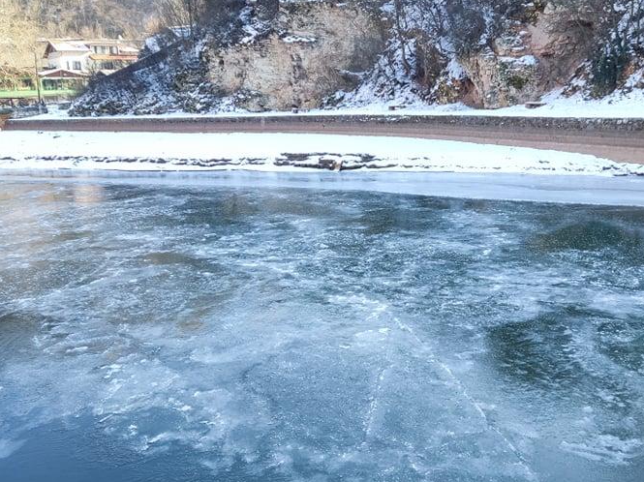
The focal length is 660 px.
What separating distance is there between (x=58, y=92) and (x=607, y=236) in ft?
221

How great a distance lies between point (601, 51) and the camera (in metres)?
27.4

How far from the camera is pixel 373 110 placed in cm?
3473

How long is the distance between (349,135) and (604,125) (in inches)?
486

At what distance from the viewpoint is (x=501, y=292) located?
1036 centimetres

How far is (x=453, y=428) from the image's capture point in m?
6.35

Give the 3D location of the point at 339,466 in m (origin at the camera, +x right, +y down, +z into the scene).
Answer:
(0.16, 1.99, 5.82)

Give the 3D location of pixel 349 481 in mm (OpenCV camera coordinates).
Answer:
(234, 2036, 5584)

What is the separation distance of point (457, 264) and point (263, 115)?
80.2ft

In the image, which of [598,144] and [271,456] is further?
[598,144]

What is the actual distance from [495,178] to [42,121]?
3391 centimetres

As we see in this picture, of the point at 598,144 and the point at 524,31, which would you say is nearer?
the point at 598,144

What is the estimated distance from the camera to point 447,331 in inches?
349

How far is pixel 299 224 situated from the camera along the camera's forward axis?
16520 mm

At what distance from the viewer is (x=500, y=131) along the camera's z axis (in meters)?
26.3

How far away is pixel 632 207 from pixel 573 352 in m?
10.5

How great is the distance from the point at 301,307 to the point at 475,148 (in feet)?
59.7

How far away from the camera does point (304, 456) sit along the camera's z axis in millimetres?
6024

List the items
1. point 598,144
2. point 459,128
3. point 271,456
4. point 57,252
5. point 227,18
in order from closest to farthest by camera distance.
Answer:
point 271,456 → point 57,252 → point 598,144 → point 459,128 → point 227,18

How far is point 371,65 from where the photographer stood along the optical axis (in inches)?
1525

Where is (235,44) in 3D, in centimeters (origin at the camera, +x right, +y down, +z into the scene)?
(-527, -1214, 4099)

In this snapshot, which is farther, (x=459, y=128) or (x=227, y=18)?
(x=227, y=18)

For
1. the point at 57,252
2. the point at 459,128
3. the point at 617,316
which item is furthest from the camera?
the point at 459,128
